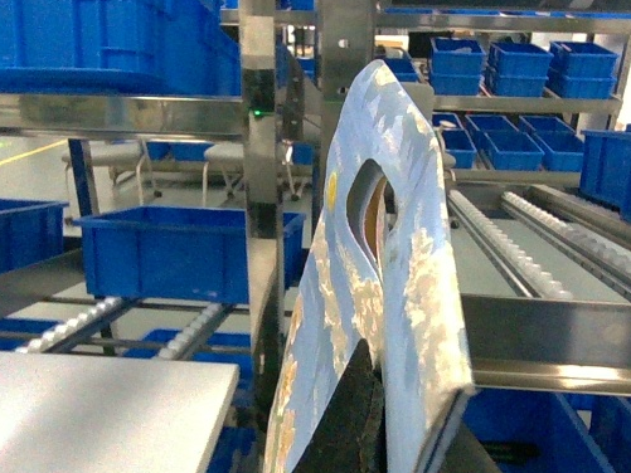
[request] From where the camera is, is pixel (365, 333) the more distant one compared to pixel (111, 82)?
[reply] No.
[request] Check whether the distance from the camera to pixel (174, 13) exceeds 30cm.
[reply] Yes.
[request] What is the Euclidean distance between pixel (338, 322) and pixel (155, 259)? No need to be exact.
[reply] Around 105cm.
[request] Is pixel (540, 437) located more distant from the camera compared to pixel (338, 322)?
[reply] Yes.
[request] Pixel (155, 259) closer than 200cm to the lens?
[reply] Yes.
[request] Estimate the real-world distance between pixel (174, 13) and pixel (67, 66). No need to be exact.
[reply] Around 14cm.
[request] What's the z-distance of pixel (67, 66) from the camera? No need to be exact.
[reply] Around 54cm.
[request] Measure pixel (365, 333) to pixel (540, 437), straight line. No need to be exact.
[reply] Around 112cm.
